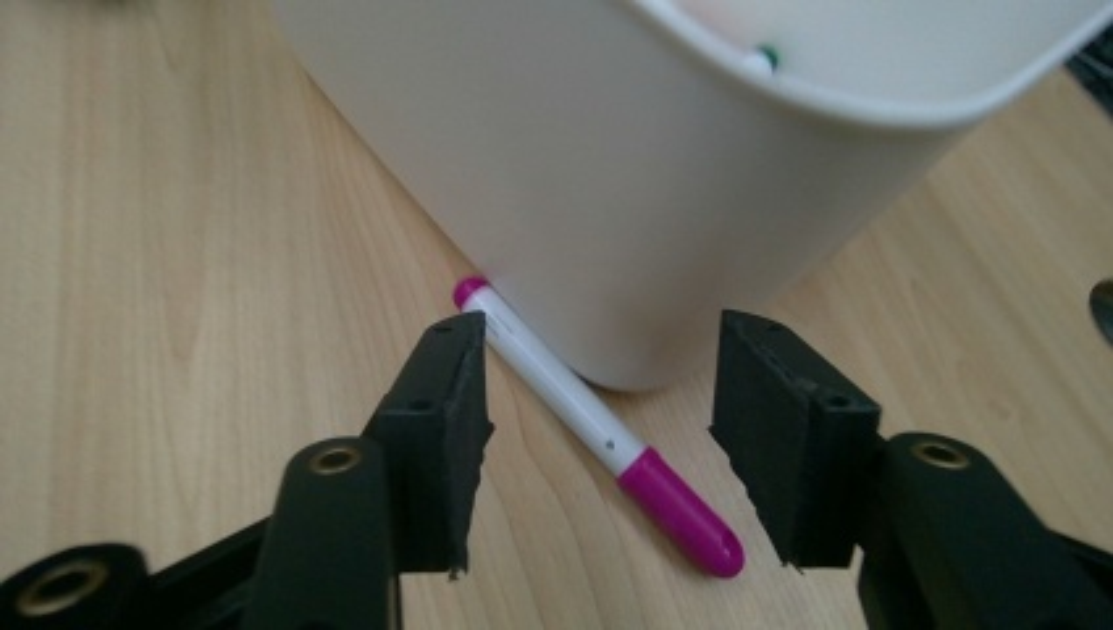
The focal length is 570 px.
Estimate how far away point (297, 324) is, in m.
0.207
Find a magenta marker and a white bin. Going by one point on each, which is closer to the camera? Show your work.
Magenta marker: at (597, 429), depth ≈ 19.0 cm
White bin: at (631, 171), depth ≈ 10.8 cm
Depths: 10.8 < 19.0
Closer to the camera: white bin
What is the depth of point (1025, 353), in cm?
24.7
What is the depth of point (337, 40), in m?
0.193
